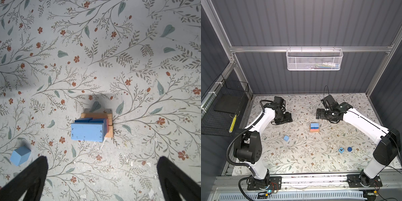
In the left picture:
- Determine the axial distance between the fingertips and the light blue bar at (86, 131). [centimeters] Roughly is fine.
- The light blue bar at (86, 131): 9 centimeters.
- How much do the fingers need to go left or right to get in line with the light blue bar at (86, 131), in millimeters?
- Approximately 26 millimeters left.
